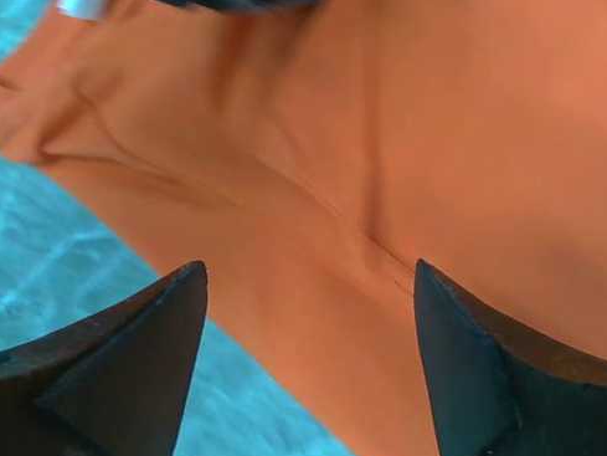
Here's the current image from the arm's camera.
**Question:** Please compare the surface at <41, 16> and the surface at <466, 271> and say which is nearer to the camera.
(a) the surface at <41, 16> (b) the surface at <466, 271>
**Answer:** (b) the surface at <466, 271>

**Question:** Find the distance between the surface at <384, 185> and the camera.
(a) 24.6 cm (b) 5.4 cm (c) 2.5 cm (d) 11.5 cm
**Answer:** (a) 24.6 cm

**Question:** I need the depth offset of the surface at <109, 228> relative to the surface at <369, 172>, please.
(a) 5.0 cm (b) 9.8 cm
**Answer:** (a) 5.0 cm

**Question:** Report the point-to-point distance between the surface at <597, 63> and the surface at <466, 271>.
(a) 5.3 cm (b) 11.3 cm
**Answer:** (b) 11.3 cm

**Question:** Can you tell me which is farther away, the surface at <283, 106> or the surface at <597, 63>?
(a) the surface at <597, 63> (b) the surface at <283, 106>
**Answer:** (b) the surface at <283, 106>

